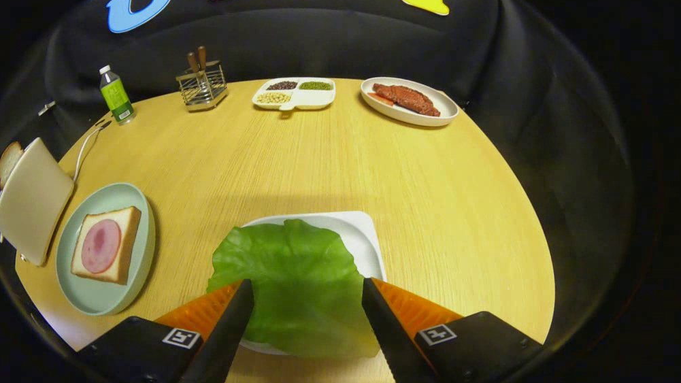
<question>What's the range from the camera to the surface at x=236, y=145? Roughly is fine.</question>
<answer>12in</answer>
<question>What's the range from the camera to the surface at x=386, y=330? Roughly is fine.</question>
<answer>4in</answer>
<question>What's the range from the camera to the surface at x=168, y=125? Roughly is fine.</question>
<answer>14in</answer>
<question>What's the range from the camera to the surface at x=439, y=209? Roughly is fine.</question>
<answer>9in</answer>
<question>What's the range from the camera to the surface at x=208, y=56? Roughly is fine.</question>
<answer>17in</answer>
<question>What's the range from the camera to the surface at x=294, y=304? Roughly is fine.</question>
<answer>5in</answer>
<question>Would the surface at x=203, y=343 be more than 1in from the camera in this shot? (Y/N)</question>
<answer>Y</answer>
